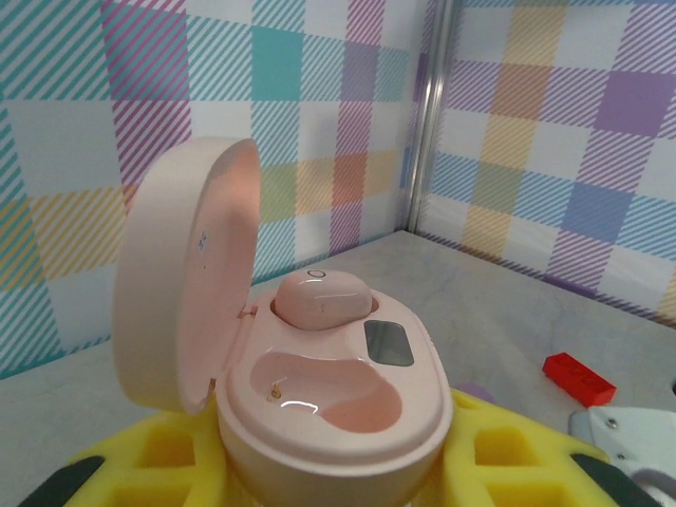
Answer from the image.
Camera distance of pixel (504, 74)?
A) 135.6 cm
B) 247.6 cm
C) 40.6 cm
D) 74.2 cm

D

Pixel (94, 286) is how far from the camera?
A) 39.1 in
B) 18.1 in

B

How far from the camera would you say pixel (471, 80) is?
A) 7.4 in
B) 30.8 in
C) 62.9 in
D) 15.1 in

B

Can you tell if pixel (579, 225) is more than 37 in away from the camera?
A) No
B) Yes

A

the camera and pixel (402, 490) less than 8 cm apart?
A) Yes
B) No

A

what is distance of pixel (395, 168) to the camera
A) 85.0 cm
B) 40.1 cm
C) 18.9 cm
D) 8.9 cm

A

